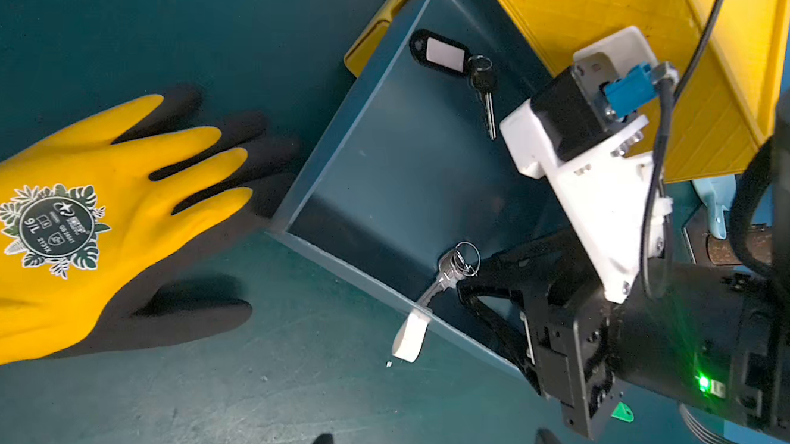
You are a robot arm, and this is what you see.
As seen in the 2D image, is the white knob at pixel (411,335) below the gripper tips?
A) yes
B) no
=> B
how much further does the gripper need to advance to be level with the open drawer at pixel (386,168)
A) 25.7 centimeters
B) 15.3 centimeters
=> B
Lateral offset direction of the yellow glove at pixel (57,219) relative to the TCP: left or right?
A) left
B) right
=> A
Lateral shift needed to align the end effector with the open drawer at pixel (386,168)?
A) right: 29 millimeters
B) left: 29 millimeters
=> B
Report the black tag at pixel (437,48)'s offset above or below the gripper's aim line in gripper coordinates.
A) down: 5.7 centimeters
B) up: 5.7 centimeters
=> B
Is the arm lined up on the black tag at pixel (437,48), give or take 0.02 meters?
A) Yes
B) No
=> B
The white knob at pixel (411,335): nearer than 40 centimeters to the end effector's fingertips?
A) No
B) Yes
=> B
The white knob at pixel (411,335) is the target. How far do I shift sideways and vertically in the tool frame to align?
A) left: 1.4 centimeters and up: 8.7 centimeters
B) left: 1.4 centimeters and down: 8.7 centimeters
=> B
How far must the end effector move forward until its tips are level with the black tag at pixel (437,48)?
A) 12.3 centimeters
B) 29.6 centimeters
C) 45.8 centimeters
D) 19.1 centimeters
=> D
